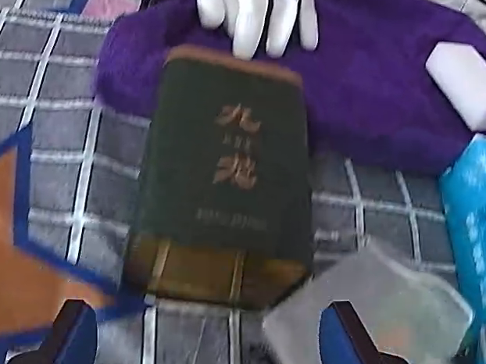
Where should a text box go to avoid covering the purple towel seen at [380, 53], left or right?
(a) left
(b) right
Answer:
a
Is it true that the part of the purple towel seen at [380, 53] is anywhere but the right half of the image?
(a) no
(b) yes
Answer:
a
